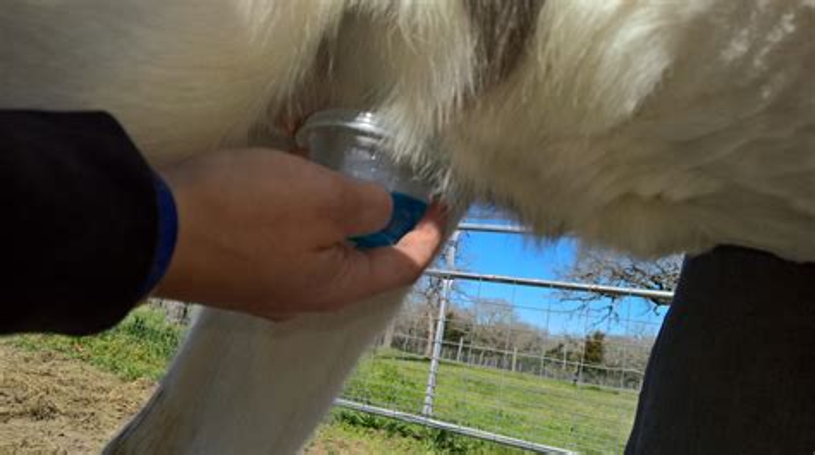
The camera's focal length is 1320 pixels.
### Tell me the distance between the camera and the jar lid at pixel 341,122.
951 mm

